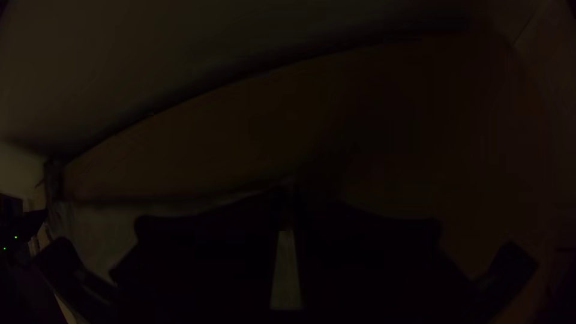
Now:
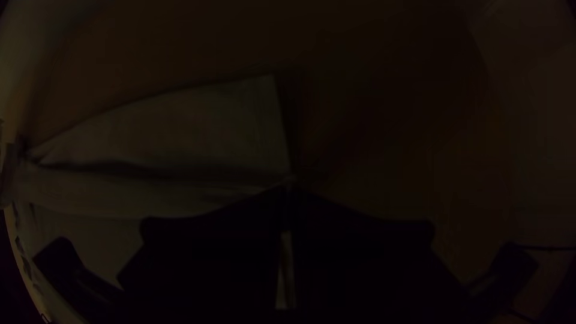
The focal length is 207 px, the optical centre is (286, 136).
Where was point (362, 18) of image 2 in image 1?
[434, 193]
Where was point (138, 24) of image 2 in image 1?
[130, 207]
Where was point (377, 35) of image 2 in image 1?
[451, 216]
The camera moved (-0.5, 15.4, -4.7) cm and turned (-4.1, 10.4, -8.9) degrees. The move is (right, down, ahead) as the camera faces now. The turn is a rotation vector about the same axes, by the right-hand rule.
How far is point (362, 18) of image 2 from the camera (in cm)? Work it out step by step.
Same point in image 1: (434, 193)
Lens distortion: too large to triangulate
Estimated depth ≈ 16.6 cm
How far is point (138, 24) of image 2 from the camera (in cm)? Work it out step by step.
Same point in image 1: (130, 207)
Lens distortion: too large to triangulate
Estimated depth ≈ 15.8 cm
